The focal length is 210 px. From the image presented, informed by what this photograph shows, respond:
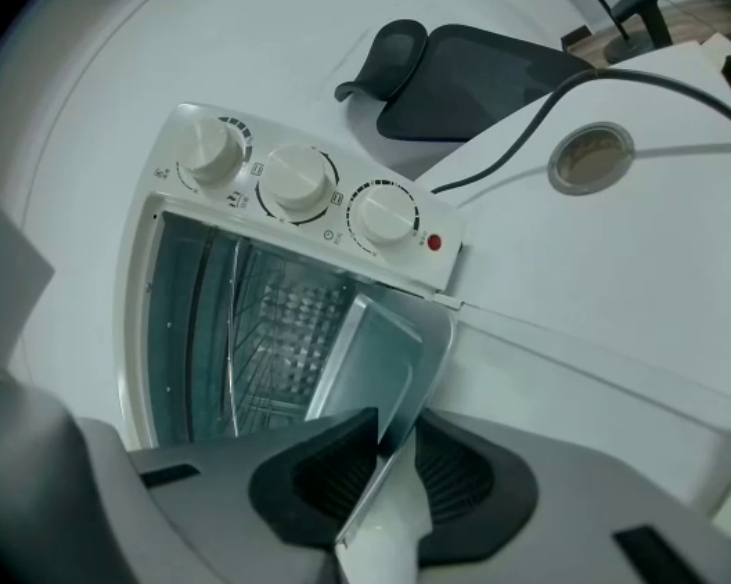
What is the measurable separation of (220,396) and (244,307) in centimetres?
17.0

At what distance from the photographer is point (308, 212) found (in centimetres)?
13.2

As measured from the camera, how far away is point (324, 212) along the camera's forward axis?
0.134m

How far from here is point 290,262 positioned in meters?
0.369

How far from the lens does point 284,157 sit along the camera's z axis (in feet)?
0.375

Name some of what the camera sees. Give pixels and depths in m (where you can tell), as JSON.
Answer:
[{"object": "round grommet", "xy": [591, 155]}, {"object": "cable", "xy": [529, 126]}, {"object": "tray", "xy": [363, 361]}, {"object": "rack", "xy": [247, 349], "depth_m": 0.371}]

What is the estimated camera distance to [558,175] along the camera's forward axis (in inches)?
4.06

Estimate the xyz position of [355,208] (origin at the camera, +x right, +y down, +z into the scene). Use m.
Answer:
(-0.008, -0.057, 0.138)

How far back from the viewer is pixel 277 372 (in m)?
0.393

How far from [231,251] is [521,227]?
1.180ft

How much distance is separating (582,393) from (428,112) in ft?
1.632

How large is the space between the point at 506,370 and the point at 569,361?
4.1 centimetres

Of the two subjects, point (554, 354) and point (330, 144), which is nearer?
point (554, 354)

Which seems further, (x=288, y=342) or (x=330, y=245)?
(x=288, y=342)

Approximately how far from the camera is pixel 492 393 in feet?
0.364

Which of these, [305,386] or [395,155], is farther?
[395,155]

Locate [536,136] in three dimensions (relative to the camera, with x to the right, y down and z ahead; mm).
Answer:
(147, -146, 128)

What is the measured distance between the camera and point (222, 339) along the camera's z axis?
1.028 feet
